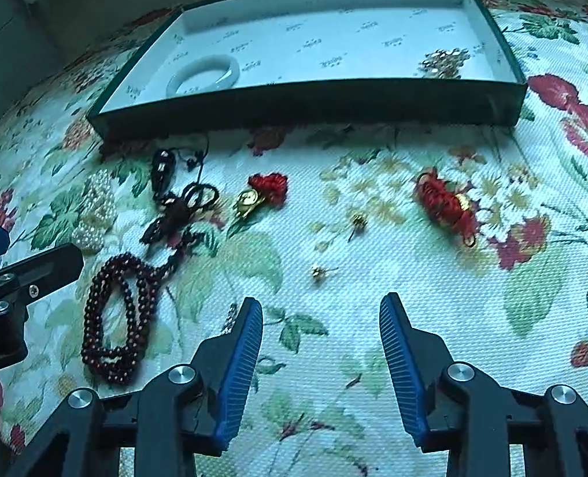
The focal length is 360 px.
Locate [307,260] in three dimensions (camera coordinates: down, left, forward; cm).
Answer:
(1.1, -0.7, 17.6)

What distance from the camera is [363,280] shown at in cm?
16.4

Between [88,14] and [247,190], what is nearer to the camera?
[247,190]

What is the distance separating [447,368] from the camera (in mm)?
76

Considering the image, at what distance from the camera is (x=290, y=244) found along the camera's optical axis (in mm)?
183

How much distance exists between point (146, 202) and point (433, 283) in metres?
0.185

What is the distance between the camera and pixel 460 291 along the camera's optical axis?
0.149m

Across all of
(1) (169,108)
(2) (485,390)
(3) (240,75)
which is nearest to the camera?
(2) (485,390)

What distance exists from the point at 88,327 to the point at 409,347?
6.77 inches

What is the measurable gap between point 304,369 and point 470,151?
6.05 inches

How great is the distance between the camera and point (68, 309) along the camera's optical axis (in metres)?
0.195

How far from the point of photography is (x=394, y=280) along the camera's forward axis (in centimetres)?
16.0

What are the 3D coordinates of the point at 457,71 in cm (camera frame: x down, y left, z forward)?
(-12.3, -11.9, 22.0)

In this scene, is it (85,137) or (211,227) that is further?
(85,137)

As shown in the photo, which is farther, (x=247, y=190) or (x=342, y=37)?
(x=342, y=37)

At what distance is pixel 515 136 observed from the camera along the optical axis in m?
0.186

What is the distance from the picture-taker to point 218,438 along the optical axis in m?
0.065

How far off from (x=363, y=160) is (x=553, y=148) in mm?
125

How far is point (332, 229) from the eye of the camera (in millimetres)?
182

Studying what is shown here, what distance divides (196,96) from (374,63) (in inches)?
5.52

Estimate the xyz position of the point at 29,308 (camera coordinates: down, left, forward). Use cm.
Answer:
(5.4, 19.6, 20.5)

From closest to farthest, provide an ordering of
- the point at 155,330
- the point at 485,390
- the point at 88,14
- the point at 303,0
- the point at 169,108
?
the point at 485,390 → the point at 155,330 → the point at 169,108 → the point at 303,0 → the point at 88,14

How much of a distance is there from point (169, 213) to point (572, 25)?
0.437 metres
